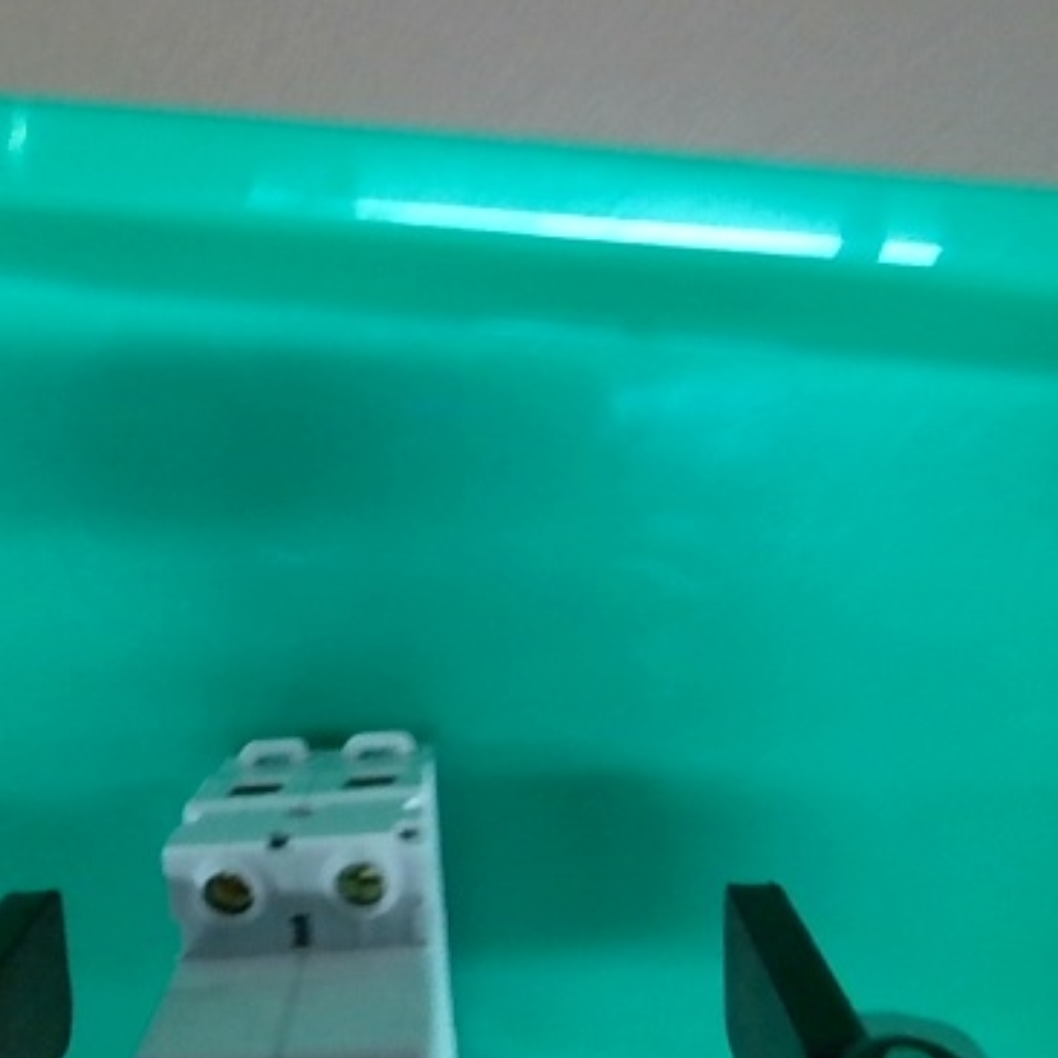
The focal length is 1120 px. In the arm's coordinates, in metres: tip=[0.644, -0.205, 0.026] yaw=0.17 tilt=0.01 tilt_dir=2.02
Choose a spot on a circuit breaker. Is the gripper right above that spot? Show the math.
Circuit breaker: at (296, 964)
Going straight down, the gripper lands at: (395, 909)
Offset right in the picture ≈ -0.012 m
Offset up in the picture ≈ -0.001 m
Picture right, in the arm's axes = (cos(yaw), sin(yaw)) = (cos(0.17), sin(0.17)) = (0.986, 0.169)
Picture up, in the arm's axes = (-sin(yaw), cos(yaw)) = (-0.169, 0.986)
Move = offset right × picture right + offset up × picture up = -0.012 × (0.986, 0.169) + (-0.001) × (-0.169, 0.986) = (-0.012, -0.003) m
Goal = tip + move = (0.644, -0.205) + (-0.012, -0.003) = (0.632, -0.208) m
Length of the move = √((-0.012)² + (-0.003)²) = 0.012 m
Lined up (within 0.02 m)? 0.012 < 0.02, so yes
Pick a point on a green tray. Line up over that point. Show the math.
Green tray: at (984, 556)
Going straight down, the gripper lands at: (395, 909)
Offset right in the picture ≈ 0.098 m
Offset up in the picture ≈ 0.046 m
Picture right, in the arm's axes = (cos(yaw), sin(yaw)) = (cos(0.17), sin(0.17)) = (0.986, 0.169)
Picture up, in the arm's axes = (-sin(yaw), cos(yaw)) = (-0.169, 0.986)
Move = offset right × picture right + offset up × picture up = 0.098 × (0.986, 0.169) + 0.046 × (-0.169, 0.986) = (0.089, 0.062) m
Goal = tip + move = (0.644, -0.205) + (0.089, 0.062) = (0.733, -0.143) m
Length of the move = √(0.089² + 0.062²) = 0.108 m
Lined up before moving (within 0.02 m)? 0.108 ≥ 0.02, so no
